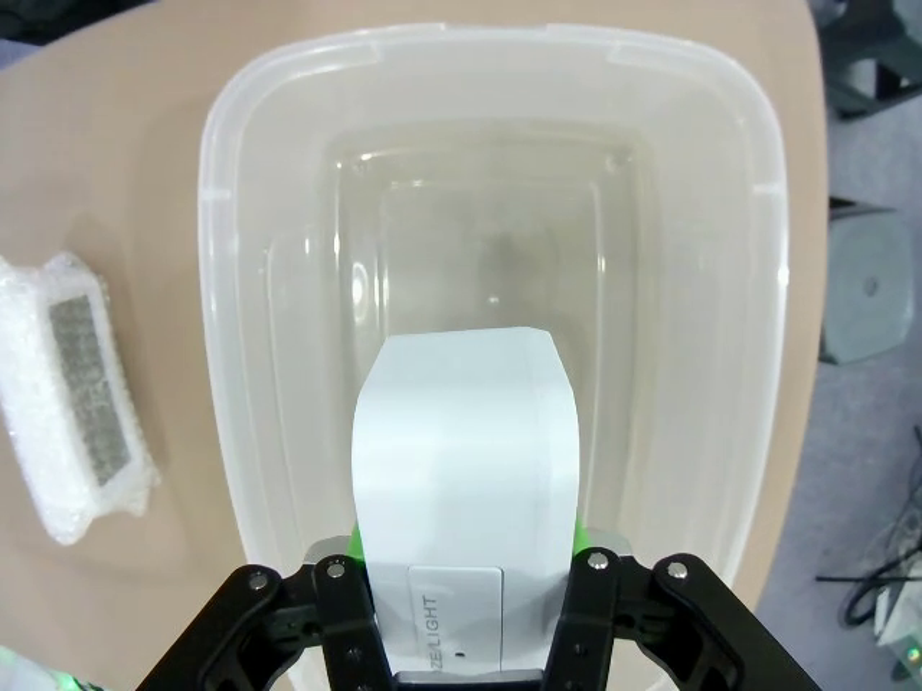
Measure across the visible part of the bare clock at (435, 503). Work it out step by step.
Physical size ≈ 4.2 cm
Edges: (355, 503), (576, 503)
Apparent size = 576 - 355 = 221 px
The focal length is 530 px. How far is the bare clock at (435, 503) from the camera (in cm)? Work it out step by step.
Depth = focal length * physical size / apparent size = 530 * 4.2 / 221 = 10.1 cm
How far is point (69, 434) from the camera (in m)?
0.22
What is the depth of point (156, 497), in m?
0.31
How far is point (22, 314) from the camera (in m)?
0.20
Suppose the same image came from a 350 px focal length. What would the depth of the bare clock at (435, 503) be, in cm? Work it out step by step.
Depth = focal length * physical size / apparent size = 350 * 4.2 / 221 = 6.7 cm
